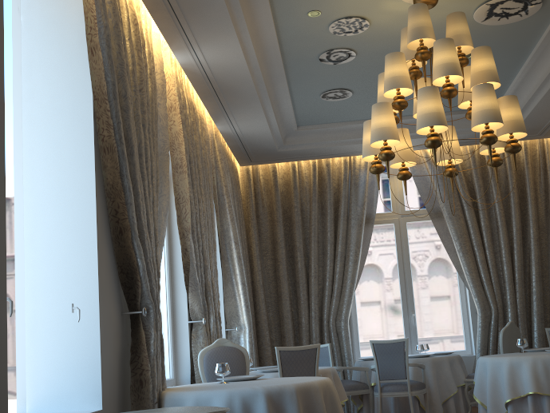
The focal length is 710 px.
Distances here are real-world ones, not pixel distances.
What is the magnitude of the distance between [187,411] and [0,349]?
3.95 ft

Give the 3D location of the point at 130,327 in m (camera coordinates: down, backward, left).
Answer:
(0.96, -5.57, 1.14)

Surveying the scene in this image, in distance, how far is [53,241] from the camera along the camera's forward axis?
5023 mm

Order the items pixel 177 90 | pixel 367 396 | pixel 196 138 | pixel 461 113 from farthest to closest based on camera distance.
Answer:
1. pixel 461 113
2. pixel 367 396
3. pixel 196 138
4. pixel 177 90

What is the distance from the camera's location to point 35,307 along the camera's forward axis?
4945 mm

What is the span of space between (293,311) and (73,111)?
6.77 meters

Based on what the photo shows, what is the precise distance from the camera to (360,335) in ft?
57.9

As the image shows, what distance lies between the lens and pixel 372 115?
20.3ft

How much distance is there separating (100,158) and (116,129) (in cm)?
24

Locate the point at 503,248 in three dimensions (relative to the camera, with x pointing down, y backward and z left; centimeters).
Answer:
(64, -1090, -352)

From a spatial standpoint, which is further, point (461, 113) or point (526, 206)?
point (526, 206)

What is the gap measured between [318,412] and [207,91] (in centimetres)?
430

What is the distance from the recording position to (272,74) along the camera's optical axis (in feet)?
27.5

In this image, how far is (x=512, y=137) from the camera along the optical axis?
619 centimetres

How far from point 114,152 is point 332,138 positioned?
235 inches

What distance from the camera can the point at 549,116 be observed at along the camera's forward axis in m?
10.1

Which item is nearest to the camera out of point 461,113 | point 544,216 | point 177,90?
point 177,90

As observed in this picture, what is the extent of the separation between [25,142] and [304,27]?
3.33m

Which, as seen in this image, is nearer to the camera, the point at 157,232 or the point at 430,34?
the point at 157,232

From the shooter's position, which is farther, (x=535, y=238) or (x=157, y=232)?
(x=535, y=238)

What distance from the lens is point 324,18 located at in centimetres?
719

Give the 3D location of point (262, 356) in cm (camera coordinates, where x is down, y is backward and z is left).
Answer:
(233, -1090, 20)

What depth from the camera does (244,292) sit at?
9832mm
